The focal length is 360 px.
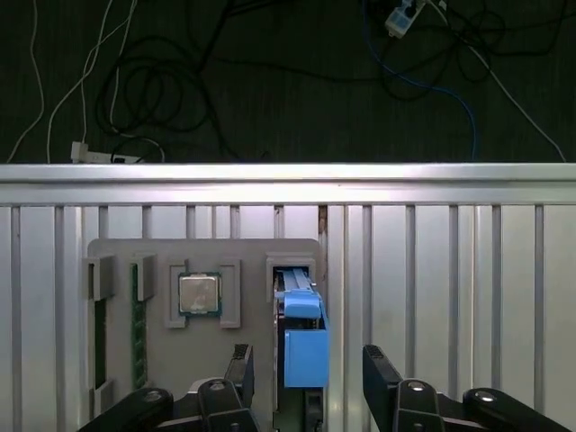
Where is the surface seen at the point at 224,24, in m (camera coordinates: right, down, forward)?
(-0.205, -0.635, 1.144)

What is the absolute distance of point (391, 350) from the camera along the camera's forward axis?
326mm

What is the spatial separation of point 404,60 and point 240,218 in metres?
1.069

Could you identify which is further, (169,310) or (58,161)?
(58,161)

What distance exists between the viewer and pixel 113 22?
1.156 meters

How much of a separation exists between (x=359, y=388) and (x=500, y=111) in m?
1.176

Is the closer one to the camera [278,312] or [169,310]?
[278,312]

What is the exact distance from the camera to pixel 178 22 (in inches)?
45.13

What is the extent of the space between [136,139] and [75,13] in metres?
0.465

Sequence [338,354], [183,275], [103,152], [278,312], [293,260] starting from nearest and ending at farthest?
[278,312], [293,260], [183,275], [338,354], [103,152]

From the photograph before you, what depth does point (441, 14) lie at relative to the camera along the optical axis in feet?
3.778

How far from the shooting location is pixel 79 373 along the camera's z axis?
1.057ft

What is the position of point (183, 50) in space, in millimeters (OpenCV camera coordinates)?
(-340, -552, 1148)

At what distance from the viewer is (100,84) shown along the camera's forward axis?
3.790 feet

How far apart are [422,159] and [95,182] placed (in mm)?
1054

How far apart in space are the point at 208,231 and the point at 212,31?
1.046m

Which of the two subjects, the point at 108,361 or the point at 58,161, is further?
the point at 58,161

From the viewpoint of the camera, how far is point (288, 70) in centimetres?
114.8

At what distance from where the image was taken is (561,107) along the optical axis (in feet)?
3.847

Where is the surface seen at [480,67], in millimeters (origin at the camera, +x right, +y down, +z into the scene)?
(634, -507, 1161)

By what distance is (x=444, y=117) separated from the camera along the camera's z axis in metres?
1.162

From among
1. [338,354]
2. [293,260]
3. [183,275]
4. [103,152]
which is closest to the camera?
[293,260]

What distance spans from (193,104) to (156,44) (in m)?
0.235
